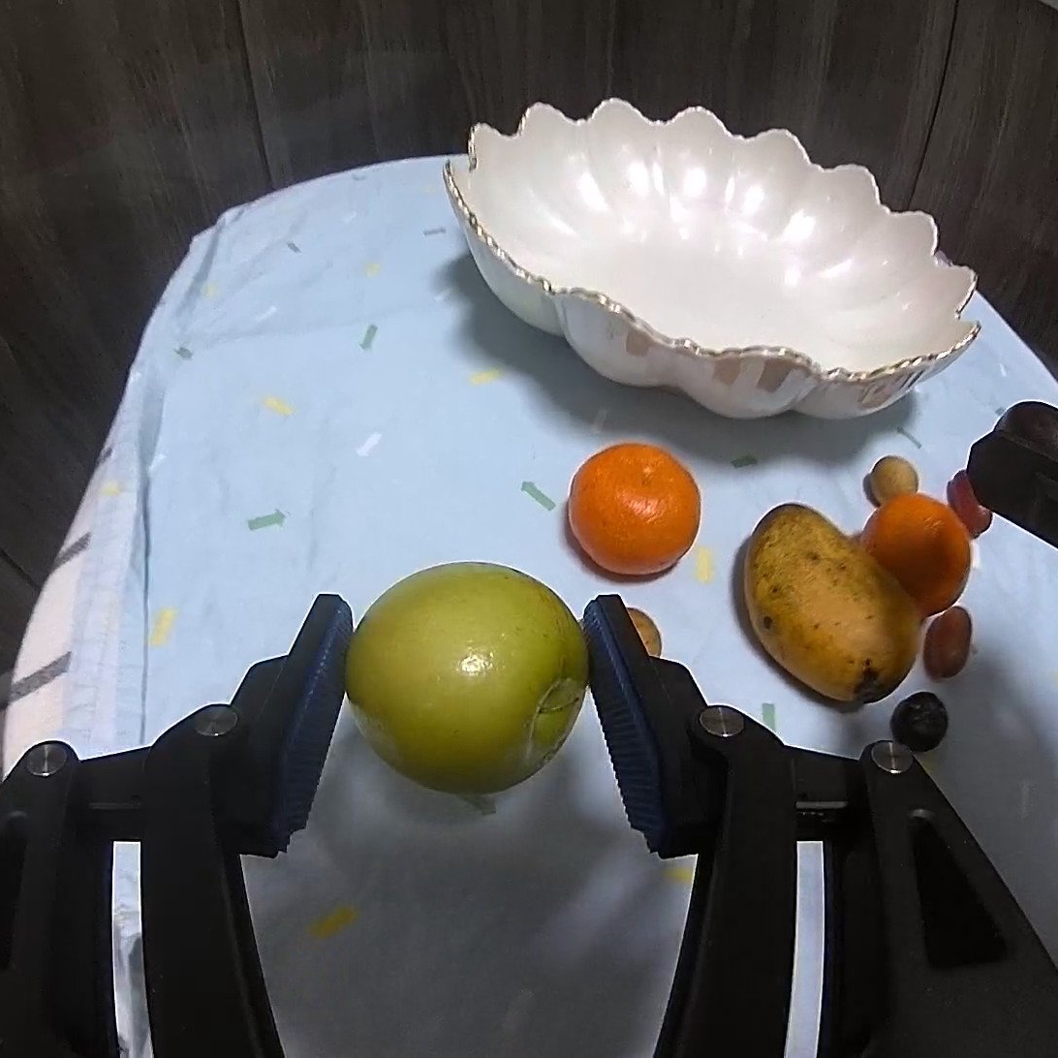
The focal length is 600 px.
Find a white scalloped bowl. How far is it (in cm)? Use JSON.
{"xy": [692, 255], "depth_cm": 33.1}
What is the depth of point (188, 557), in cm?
20.1
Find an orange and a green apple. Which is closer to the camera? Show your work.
Orange: at (632, 509), depth: about 18.0 cm
Green apple: at (465, 670), depth: about 9.5 cm
Comparison: 9.5 < 18.0
Closer to the camera: green apple
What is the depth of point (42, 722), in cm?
15.8
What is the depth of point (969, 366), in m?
0.264
